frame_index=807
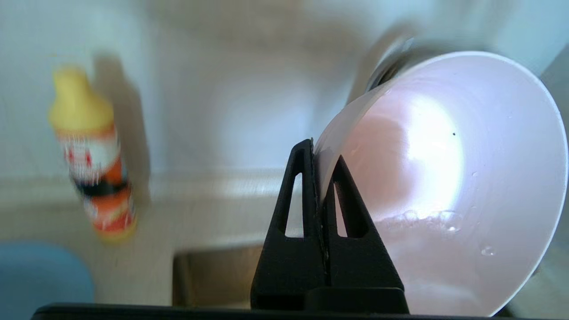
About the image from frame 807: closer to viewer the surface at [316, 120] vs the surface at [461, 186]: surface at [461, 186]
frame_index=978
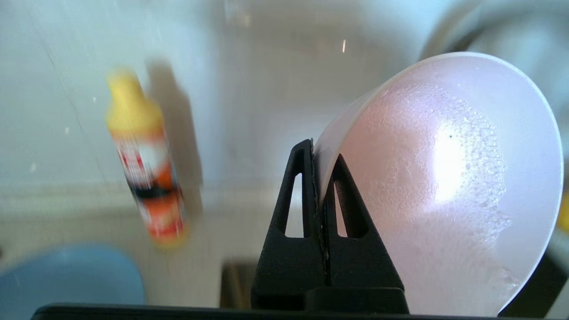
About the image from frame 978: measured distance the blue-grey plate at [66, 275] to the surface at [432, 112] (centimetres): 46.8
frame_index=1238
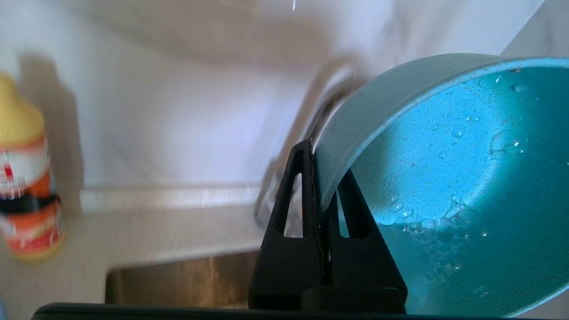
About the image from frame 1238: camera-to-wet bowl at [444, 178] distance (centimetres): 16.6
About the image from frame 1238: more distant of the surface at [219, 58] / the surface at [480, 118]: surface at [219, 58]
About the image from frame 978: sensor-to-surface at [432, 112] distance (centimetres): 17.1
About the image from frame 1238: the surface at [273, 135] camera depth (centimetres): 51.5
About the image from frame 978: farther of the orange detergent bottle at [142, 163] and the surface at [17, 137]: surface at [17, 137]
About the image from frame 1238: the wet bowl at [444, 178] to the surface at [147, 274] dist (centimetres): 41.7
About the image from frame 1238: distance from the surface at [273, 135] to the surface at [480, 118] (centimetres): 38.8
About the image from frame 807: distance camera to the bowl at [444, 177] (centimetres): 18.9
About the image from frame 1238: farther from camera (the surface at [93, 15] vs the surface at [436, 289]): surface at [93, 15]
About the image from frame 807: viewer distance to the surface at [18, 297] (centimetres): 34.3
